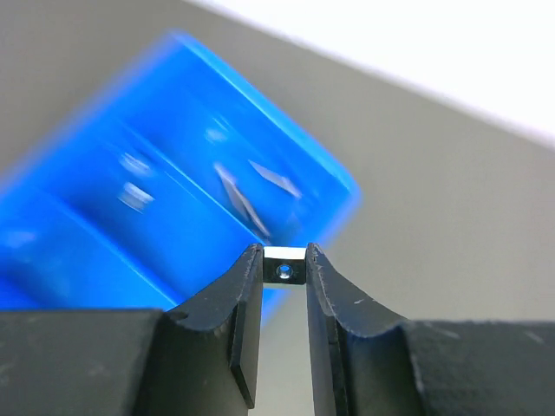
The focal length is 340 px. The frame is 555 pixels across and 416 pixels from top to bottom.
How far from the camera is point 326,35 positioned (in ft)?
1.327

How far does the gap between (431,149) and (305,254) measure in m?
0.330

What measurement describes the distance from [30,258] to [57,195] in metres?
0.063

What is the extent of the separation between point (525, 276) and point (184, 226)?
397 millimetres

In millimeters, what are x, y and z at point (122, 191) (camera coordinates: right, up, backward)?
(-154, 17, -326)

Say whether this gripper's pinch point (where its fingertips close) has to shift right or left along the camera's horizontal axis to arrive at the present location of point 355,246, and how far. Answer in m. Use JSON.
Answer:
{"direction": "right", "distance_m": 0.078}

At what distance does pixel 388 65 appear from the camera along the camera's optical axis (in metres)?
0.417

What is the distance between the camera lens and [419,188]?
1.291 ft

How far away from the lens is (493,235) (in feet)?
1.318

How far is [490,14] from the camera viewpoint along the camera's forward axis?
0.324 metres

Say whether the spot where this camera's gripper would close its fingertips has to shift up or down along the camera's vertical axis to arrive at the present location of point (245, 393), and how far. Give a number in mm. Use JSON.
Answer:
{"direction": "down", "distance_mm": 33}

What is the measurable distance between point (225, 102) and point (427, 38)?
0.236 metres

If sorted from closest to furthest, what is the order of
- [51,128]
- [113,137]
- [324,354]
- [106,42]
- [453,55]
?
1. [324,354]
2. [113,137]
3. [51,128]
4. [106,42]
5. [453,55]

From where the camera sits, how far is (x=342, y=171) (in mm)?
284

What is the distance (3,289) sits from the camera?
0.279 meters

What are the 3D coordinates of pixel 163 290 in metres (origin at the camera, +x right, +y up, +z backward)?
(-0.098, -0.068, -0.279)

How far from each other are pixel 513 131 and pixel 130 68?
0.471 meters

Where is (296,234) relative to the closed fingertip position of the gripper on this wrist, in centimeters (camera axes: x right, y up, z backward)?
(1.3, -0.7, -19.7)

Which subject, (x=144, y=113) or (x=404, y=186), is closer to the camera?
(x=144, y=113)

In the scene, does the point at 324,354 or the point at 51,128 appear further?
the point at 51,128

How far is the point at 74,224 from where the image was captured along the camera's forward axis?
1.021 feet

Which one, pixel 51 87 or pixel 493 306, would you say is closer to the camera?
pixel 51 87

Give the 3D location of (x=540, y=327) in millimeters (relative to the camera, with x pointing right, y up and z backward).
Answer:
(25, -11, -32)

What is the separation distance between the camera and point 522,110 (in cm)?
44.3

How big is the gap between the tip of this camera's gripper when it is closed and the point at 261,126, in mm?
187

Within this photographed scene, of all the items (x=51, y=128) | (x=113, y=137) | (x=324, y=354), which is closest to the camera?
(x=324, y=354)

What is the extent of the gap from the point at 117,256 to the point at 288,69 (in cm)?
27.2
